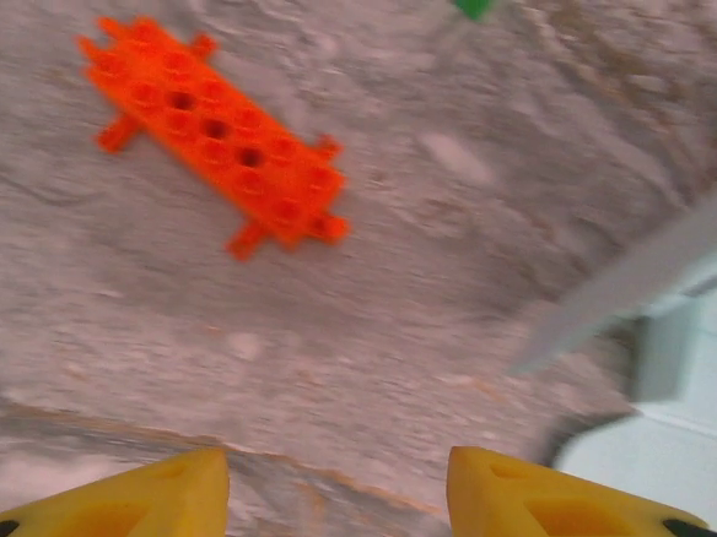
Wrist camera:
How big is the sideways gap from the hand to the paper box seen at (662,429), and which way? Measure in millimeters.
Close to 130 millimeters to the right.

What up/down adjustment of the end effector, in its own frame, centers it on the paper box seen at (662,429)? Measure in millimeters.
The up/down move of the end effector in its own frame that lines it up with the paper box seen at (662,429) is 59 millimeters down.

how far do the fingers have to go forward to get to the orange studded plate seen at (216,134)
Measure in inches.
Still 4.6 inches.

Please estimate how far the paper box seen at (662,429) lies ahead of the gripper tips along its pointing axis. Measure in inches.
Looks like 3.2 inches.

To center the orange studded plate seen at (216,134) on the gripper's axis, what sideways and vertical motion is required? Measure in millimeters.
It's 45 millimeters to the left and 49 millimeters up in the gripper's frame.

